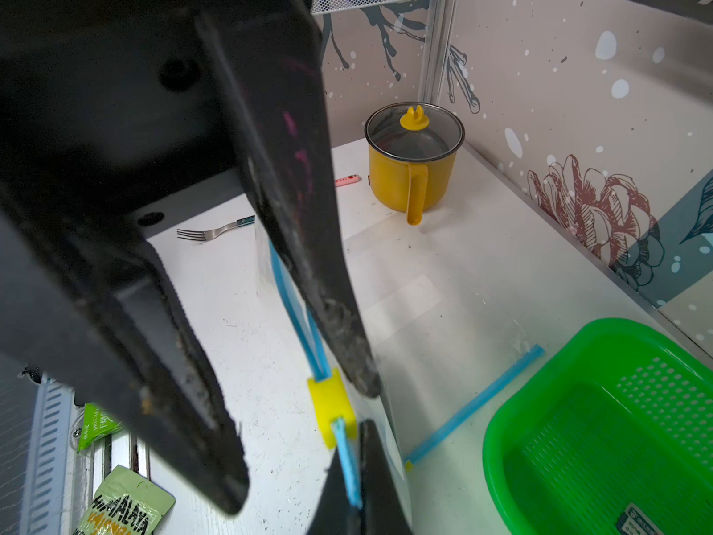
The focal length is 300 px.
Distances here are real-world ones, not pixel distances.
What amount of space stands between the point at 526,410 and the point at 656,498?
181 mm

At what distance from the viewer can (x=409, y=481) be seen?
34.9 centimetres

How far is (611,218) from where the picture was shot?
500 mm

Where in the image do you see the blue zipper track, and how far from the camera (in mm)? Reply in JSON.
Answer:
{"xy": [347, 455], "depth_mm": 72}

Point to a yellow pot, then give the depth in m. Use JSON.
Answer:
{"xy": [409, 181], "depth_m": 0.502}

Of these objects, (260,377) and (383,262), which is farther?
(383,262)

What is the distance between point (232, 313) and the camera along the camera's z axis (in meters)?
0.476

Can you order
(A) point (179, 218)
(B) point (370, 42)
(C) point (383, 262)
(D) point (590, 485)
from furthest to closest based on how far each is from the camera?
(B) point (370, 42) > (C) point (383, 262) > (D) point (590, 485) > (A) point (179, 218)

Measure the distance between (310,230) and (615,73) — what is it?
59.3cm

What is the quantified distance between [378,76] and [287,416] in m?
0.691

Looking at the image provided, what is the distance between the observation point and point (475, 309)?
466 mm

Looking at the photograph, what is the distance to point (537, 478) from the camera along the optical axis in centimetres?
34.3

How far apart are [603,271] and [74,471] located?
0.812 metres

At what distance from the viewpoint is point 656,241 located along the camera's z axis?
455mm

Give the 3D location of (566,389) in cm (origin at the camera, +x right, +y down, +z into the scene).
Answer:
(26.9, 14.6, 38.3)

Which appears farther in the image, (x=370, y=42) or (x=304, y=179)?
(x=370, y=42)

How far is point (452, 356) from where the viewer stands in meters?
0.427

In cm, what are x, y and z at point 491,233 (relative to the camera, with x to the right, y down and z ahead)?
(24.9, -5.8, 54.9)

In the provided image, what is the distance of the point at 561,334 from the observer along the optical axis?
1.444 feet
